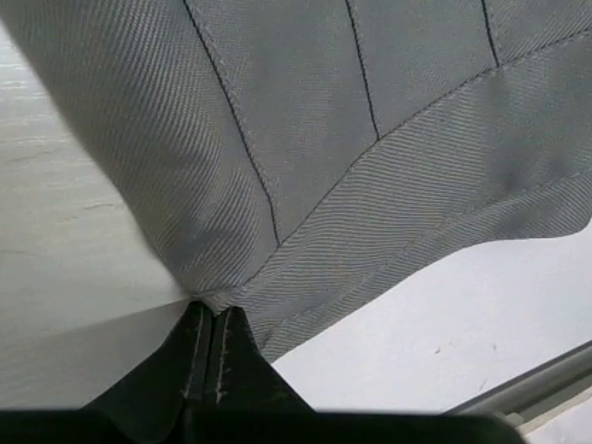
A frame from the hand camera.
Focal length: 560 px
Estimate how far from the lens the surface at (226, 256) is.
14.1 centimetres
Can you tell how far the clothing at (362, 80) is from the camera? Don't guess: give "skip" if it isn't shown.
15.5 centimetres
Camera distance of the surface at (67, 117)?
10.9 centimetres
